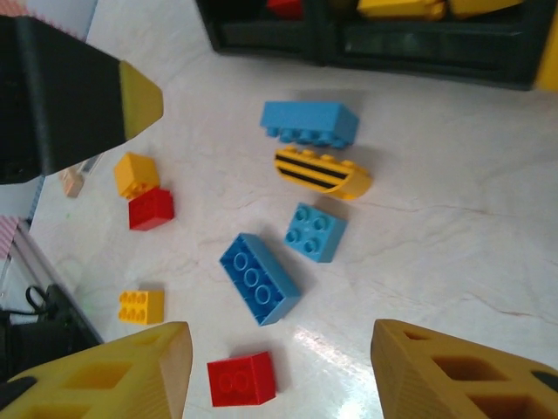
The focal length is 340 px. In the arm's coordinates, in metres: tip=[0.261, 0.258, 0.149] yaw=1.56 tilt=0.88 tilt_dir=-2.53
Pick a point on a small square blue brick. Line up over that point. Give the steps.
Small square blue brick: pixel (316, 231)
Spot straight below the gripper: (413, 310)
Offset right in the picture ≈ -0.051 m
Offset up in the picture ≈ 0.049 m
Picture right, in the arm's axes = (cos(yaw), sin(yaw)) = (cos(1.56), sin(1.56)) = (0.011, 1.000)
Picture up, in the arm's axes = (-sin(yaw), cos(yaw)) = (-1.000, 0.011)
Move = offset right · picture right + offset up · picture up = -0.051 · (0.011, 1.000) + 0.049 · (-1.000, 0.011) = (-0.050, -0.050) m
New position = tip + move = (0.261, 0.258) + (-0.050, -0.050) = (0.211, 0.208) m
Length of the move = √((-0.050)² + (-0.050)²) = 0.071 m
Lined up to begin with (within 0.02 m)? 0.071 ≥ 0.02, so no
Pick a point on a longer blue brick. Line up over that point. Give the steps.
Longer blue brick: pixel (260, 278)
Spot straight below the gripper: (413, 310)
Offset right in the picture ≈ -0.100 m
Offset up in the picture ≈ 0.021 m
Picture right, in the arm's axes = (cos(yaw), sin(yaw)) = (cos(1.56), sin(1.56)) = (0.011, 1.000)
Picture up, in the arm's axes = (-sin(yaw), cos(yaw)) = (-1.000, 0.011)
Move = offset right · picture right + offset up · picture up = -0.100 · (0.011, 1.000) + 0.021 · (-1.000, 0.011) = (-0.022, -0.100) m
New position = tip + move = (0.261, 0.258) + (-0.022, -0.100) = (0.239, 0.158) m
Length of the move = √((-0.022)² + (-0.100)²) = 0.102 m
Lined up to begin with (within 0.02 m)? 0.102 ≥ 0.02, so no
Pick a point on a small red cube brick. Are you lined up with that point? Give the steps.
Small red cube brick: pixel (241, 379)
Spot straight below the gripper: (413, 310)
Offset right in the picture ≈ -0.120 m
Offset up in the picture ≈ -0.050 m
Picture right, in the arm's axes = (cos(yaw), sin(yaw)) = (cos(1.56), sin(1.56)) = (0.011, 1.000)
Picture up, in the arm's axes = (-sin(yaw), cos(yaw)) = (-1.000, 0.011)
Move = offset right · picture right + offset up · picture up = -0.120 · (0.011, 1.000) + (-0.050) · (-1.000, 0.011) = (0.049, -0.121) m
New position = tip + move = (0.261, 0.258) + (0.049, -0.121) = (0.310, 0.137) m
Length of the move = √(0.049² + (-0.121)²) = 0.131 m
Lined up (within 0.02 m)? 0.131 ≥ 0.02, so no
